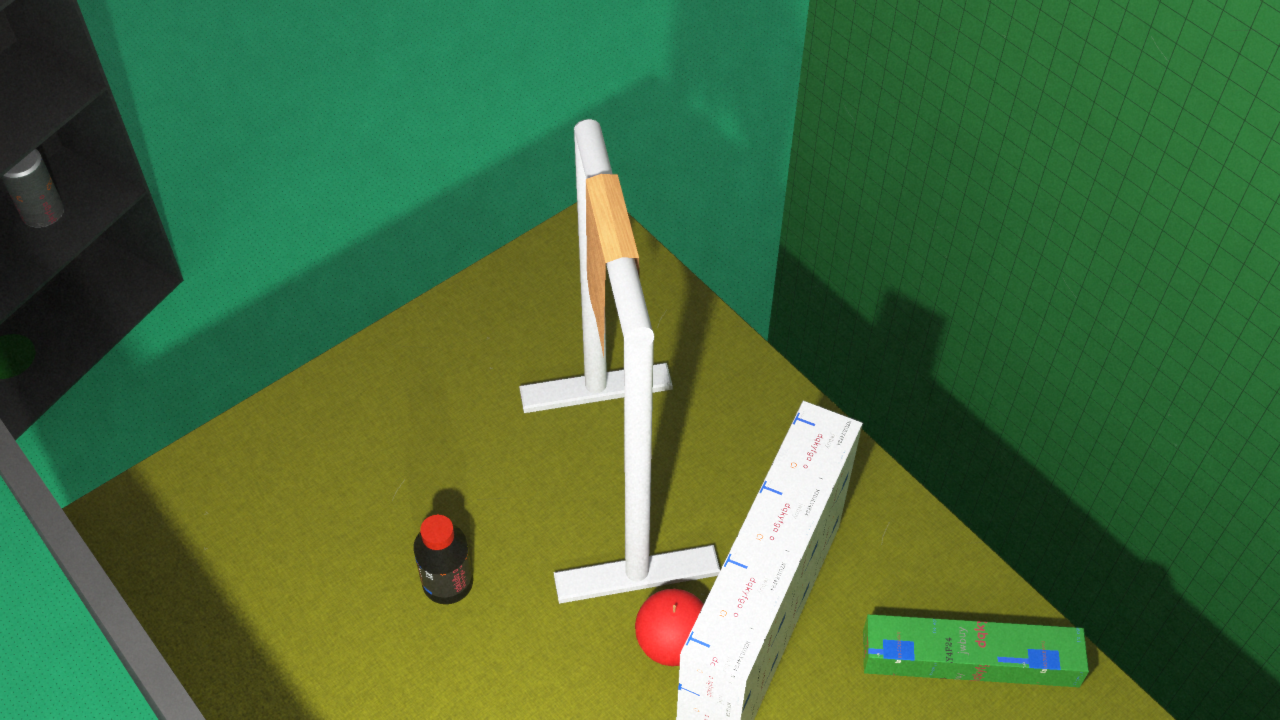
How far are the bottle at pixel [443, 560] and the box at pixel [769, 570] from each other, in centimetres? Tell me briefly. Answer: The distance of the bottle at pixel [443, 560] from the box at pixel [769, 570] is about 32cm.
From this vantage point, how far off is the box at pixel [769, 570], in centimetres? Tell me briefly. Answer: The box at pixel [769, 570] sits 126cm from the camera.
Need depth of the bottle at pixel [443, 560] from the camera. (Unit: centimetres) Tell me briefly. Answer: In this image, the depth of the bottle at pixel [443, 560] is roughly 139cm.
